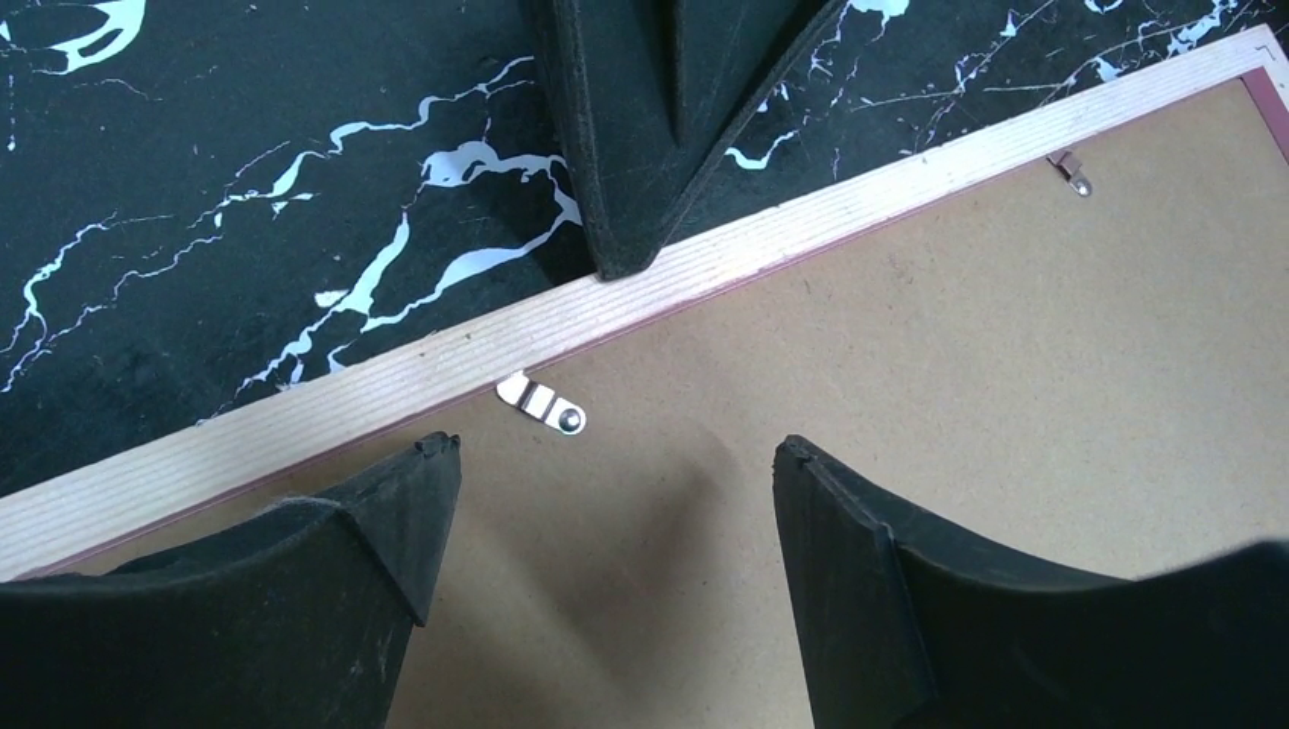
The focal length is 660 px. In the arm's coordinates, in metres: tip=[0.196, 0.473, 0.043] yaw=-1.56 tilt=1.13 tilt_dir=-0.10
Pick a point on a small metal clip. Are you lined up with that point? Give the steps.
Small metal clip: pixel (522, 394)
Where the gripper would land if lowered vertically: (599, 456)
Error right in the picture: about -0.020 m
Error up in the picture: about 0.014 m
Picture right, in the arm's axes = (cos(yaw), sin(yaw)) = (cos(-1.56), sin(-1.56)) = (0.011, -1.000)
Picture up, in the arm's axes = (-sin(yaw), cos(yaw)) = (1.000, 0.011)
Move = error right * picture right + error up * picture up = -0.020 * (0.011, -1.000) + 0.014 * (1.000, 0.011) = (0.014, 0.020) m
Goal = tip + move = (0.196, 0.473) + (0.014, 0.020) = (0.210, 0.493) m
Length of the move = sqrt(0.014^2 + 0.020^2) = 0.024 m
Lined up (within 0.02 m)? 0.024 >= 0.02, so no
